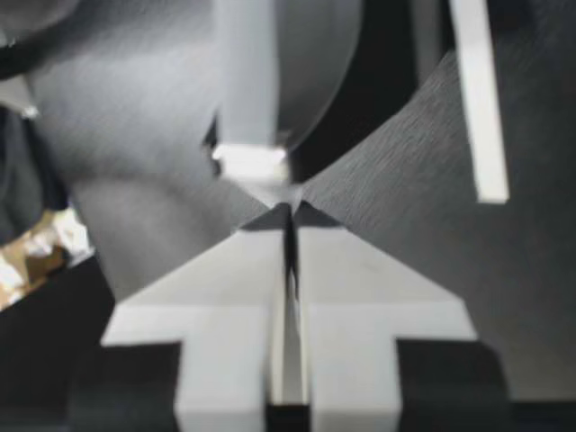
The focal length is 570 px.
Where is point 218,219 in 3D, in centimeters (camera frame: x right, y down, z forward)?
(-3.4, -0.3, 29.5)

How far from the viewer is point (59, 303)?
6.132 ft

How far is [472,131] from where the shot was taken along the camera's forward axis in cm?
17.7

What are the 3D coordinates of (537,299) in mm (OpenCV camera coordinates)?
(84, 25, 190)

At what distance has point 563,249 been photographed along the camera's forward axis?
175 millimetres

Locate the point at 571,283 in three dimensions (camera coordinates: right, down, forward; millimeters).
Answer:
(90, 18, 179)

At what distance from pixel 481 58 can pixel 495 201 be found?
0.150 ft

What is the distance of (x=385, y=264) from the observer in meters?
0.081

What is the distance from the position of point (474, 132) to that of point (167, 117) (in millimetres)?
157

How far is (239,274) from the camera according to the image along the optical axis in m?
0.079

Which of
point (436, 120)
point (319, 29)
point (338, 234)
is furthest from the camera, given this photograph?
point (436, 120)

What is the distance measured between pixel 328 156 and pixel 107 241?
0.294 m

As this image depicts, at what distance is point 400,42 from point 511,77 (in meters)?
0.039

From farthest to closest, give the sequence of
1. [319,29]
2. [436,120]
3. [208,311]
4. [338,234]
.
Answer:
1. [436,120]
2. [319,29]
3. [338,234]
4. [208,311]

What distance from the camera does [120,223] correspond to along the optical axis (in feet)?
1.226

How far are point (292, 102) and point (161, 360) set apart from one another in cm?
8.8

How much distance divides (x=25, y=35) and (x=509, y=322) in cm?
30.7

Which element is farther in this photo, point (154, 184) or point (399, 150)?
point (154, 184)

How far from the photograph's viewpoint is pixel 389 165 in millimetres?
204

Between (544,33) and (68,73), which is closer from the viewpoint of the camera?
(544,33)

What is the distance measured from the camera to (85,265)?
76.59 inches

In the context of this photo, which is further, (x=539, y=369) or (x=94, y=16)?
(x=94, y=16)

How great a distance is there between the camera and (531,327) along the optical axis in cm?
19.7
